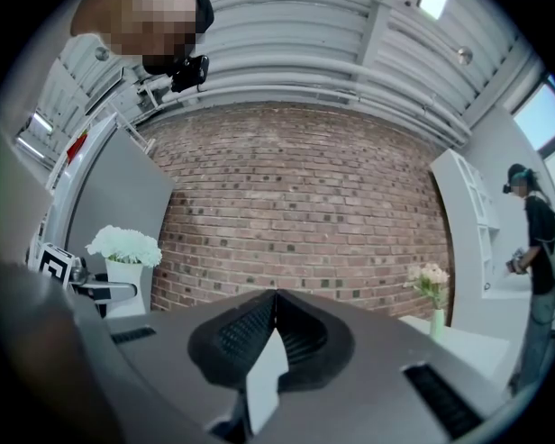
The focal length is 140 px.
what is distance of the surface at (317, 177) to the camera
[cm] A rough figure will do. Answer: It's about 82 centimetres away.
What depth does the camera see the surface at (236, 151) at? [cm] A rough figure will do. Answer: Roughly 89 centimetres from the viewpoint.
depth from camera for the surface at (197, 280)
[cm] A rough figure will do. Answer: Its depth is about 65 centimetres.
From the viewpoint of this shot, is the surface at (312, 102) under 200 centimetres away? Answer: Yes.
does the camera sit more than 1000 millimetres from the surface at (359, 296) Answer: No.
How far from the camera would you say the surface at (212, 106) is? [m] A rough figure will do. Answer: 1.11 metres.
